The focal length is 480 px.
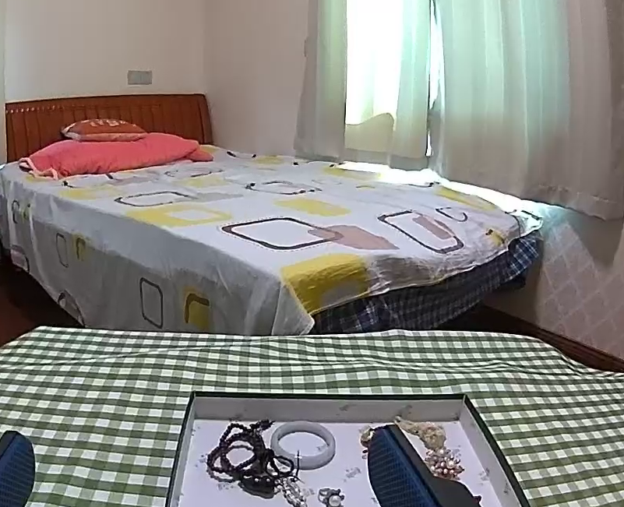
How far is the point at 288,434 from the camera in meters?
0.499

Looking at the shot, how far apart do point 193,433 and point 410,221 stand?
104.8cm

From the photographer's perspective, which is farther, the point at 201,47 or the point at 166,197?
the point at 201,47

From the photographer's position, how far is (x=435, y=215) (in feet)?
5.005

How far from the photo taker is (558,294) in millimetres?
1831

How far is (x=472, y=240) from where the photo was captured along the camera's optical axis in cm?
145.6

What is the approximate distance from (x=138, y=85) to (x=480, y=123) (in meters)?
2.018

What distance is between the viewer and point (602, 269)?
1.691 m

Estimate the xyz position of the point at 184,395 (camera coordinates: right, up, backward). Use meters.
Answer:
(-0.154, -0.174, -0.553)

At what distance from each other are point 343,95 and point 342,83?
0.062m

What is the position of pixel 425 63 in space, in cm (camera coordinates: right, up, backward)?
(54.0, 84.5, -198.9)

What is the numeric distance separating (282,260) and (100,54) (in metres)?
2.322

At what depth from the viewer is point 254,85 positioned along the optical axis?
2781mm

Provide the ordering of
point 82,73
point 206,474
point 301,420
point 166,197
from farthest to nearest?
1. point 82,73
2. point 166,197
3. point 301,420
4. point 206,474

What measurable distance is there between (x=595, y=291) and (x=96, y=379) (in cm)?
187.0

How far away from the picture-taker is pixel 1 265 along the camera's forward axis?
2.150 meters

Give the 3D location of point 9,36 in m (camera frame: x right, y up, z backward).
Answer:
(-1.538, 1.254, -2.022)

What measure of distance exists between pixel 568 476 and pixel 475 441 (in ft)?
0.422

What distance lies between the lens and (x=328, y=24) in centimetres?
222.0

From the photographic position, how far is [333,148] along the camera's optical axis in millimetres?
2374

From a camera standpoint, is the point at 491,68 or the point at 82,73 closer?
the point at 491,68

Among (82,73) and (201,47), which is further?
(201,47)

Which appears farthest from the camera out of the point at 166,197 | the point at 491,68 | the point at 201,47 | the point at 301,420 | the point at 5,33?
the point at 201,47
